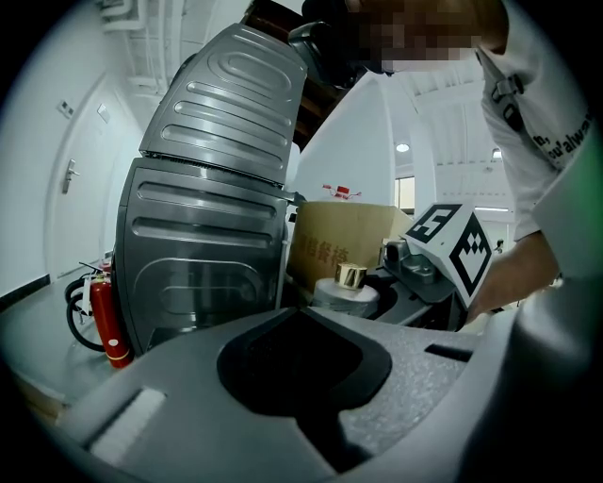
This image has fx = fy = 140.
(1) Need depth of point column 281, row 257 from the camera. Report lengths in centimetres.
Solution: 49.9 centimetres
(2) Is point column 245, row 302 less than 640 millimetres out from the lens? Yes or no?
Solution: yes
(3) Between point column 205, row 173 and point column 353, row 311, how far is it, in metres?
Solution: 0.454 metres
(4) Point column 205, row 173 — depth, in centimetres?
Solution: 32.9 centimetres
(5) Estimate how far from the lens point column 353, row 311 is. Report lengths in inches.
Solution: 4.5 inches
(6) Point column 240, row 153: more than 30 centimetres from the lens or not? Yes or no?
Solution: yes
